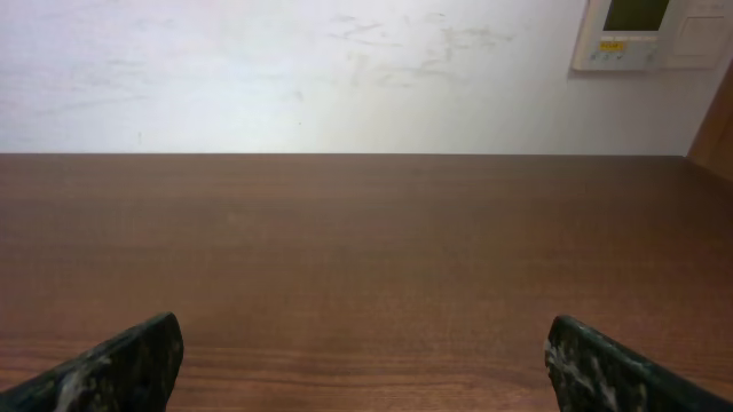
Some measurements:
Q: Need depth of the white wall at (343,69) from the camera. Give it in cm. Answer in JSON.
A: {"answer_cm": 56.1}
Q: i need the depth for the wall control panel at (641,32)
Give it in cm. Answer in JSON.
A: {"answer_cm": 55.1}
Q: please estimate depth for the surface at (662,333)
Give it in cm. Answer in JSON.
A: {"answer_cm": 31.3}
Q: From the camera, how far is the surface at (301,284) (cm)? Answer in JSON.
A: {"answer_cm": 36.1}
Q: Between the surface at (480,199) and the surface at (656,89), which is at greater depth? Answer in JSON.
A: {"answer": "surface at (656,89)"}
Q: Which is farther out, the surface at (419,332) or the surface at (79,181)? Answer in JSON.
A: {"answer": "surface at (79,181)"}
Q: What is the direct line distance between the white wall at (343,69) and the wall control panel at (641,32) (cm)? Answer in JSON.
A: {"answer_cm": 45.1}
